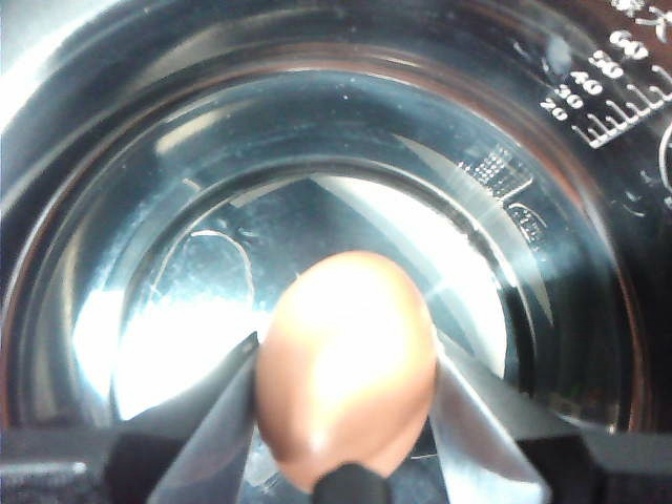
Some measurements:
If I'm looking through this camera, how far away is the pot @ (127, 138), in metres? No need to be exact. About 0.15 m.
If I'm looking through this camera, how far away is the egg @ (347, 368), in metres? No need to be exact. About 0.10 m.
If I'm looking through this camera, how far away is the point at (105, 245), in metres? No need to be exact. About 0.16 m.
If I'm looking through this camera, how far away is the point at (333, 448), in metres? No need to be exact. About 0.10 m.
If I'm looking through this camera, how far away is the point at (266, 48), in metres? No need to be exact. About 0.13 m.
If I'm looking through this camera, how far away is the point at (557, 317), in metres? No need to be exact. About 0.16 m.
